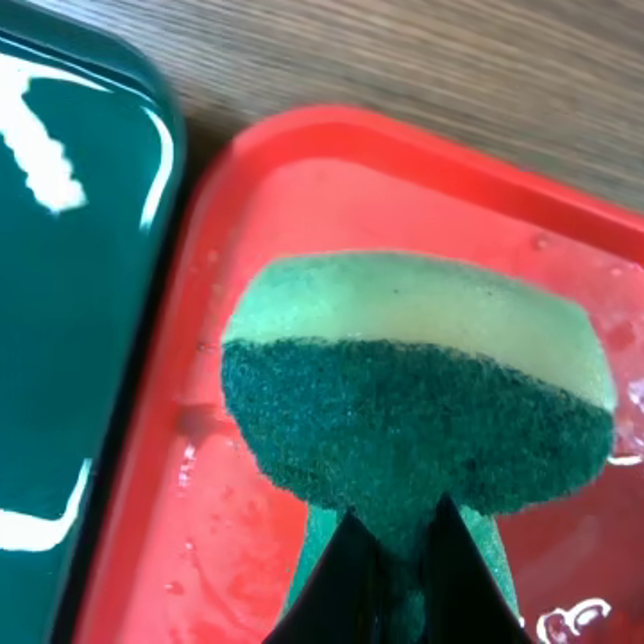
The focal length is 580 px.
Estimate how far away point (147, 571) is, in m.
0.215
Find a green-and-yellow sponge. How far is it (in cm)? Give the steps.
Position in the image: (414, 387)
Edge pixels: (242, 434), (613, 431)
Span in the image = sqrt((613 - 242)^2 + (434 - 431)^2) = 371 px
Physical span ≈ 5.2 cm
Distance = focal length * physical span / span in the image = 580 * 5.2 / 371 = 8.1 cm
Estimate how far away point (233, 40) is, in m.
0.187
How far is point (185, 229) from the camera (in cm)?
18.2
